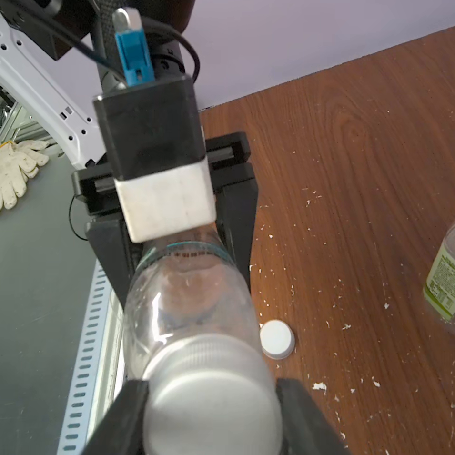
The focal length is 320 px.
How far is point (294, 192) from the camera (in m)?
0.49
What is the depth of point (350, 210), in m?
0.44
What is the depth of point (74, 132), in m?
0.45
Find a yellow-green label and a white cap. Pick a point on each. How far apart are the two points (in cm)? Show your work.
Yellow-green label: at (450, 281), depth: about 27.8 cm
White cap: at (212, 414), depth: about 7.7 cm
Offset across the image: about 21.6 cm
Depth offset = 27.8 - 7.7 = 20.1 cm
Total distance = sqrt(offset across the image^2 + depth offset^2) = sqrt(21.6^2 + 20.1^2) = 29.5 cm
